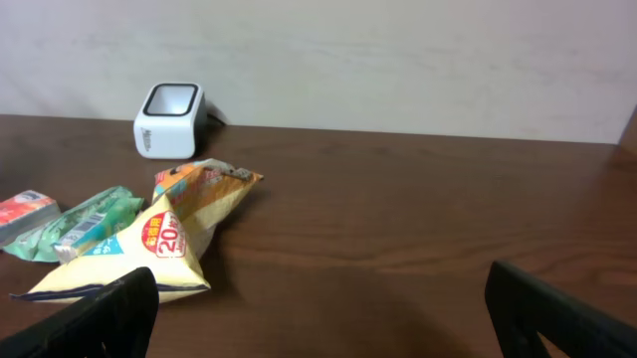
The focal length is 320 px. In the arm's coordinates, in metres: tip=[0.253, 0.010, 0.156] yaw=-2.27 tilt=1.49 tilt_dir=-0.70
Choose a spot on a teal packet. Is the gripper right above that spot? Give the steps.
Teal packet: at (32, 247)
Going straight down, the gripper lands: below the image
Gap right in the image ≈ -0.258 m
Gap up in the image ≈ 0.156 m
Image right, in the arm's axes = (cos(yaw), sin(yaw)) = (cos(-2.27), sin(-2.27)) = (-0.644, -0.765)
Image up, in the arm's axes = (-sin(yaw), cos(yaw)) = (0.765, -0.644)
Move = gap right * image right + gap up * image up = -0.258 * (-0.644, -0.765) + 0.156 * (0.765, -0.644) = (0.285, 0.097) m
New position = tip + move = (0.253, 0.010) + (0.285, 0.097) = (0.538, 0.107) m
Length of the move = sqrt(0.285^2 + 0.097^2) = 0.301 m
Lined up (within 0.02 m)? 0.301 >= 0.02, so no
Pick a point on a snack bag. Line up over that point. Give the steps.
Snack bag: at (149, 245)
Going straight down, the gripper lands: below the image
Gap right in the image ≈ -0.118 m
Gap up in the image ≈ 0.109 m
Image right, in the arm's axes = (cos(yaw), sin(yaw)) = (cos(-2.27), sin(-2.27)) = (-0.644, -0.765)
Image up, in the arm's axes = (-sin(yaw), cos(yaw)) = (0.765, -0.644)
Move = gap right * image right + gap up * image up = -0.118 * (-0.644, -0.765) + 0.109 * (0.765, -0.644) = (0.159, 0.020) m
New position = tip + move = (0.253, 0.010) + (0.159, 0.020) = (0.412, 0.030) m
Length of the move = sqrt(0.159^2 + 0.020^2) = 0.160 m
Lined up before the move (within 0.02 m)? 0.160 >= 0.02, so no
